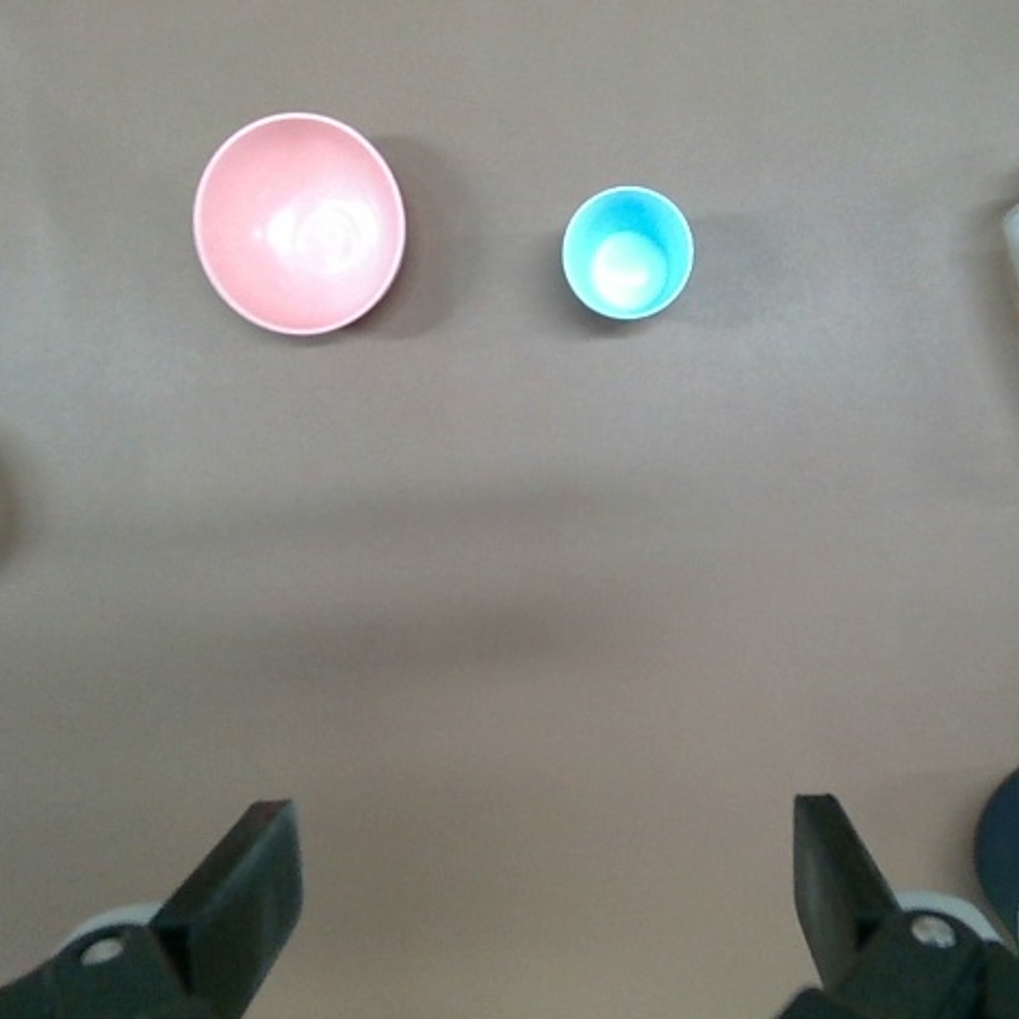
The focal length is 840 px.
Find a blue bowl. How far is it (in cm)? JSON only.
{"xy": [627, 243], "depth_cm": 56.0}
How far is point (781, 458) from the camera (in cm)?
58.7
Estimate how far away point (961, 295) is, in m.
0.566
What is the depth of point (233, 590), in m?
0.616
